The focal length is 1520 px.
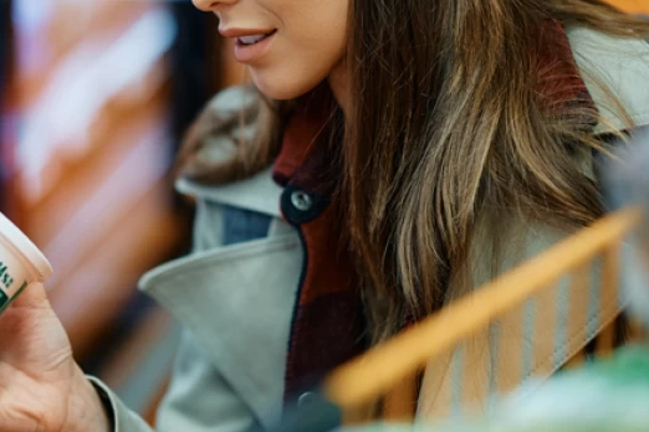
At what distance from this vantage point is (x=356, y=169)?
4.75 feet

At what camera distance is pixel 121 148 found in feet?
10.7

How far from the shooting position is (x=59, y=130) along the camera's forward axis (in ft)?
9.82

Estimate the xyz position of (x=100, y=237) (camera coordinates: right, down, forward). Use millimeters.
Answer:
(-465, 45, 3116)

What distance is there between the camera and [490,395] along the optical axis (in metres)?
1.12

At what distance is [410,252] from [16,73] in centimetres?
156

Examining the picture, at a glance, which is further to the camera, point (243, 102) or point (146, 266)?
point (146, 266)

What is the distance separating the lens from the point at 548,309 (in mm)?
1191

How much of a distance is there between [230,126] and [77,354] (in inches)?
51.3

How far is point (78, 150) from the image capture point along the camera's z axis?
3.16 meters

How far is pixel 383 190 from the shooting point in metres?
1.42

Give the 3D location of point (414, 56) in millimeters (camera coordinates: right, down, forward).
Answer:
(84, -150, 1431)

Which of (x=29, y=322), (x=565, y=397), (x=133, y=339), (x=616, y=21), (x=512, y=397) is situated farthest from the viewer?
(x=133, y=339)

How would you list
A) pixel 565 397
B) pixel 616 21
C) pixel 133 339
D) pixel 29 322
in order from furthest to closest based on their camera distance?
pixel 133 339 > pixel 616 21 > pixel 29 322 > pixel 565 397

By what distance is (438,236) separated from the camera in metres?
1.38

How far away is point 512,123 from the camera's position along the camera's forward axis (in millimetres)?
1397

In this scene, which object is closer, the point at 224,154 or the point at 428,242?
the point at 428,242

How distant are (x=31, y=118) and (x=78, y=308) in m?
0.38

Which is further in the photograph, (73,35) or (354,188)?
(73,35)

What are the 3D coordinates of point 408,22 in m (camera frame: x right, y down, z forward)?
(0.08, -0.18, 1.43)

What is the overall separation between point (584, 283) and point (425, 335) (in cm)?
37

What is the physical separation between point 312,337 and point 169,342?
1593 mm

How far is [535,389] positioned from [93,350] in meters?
2.16
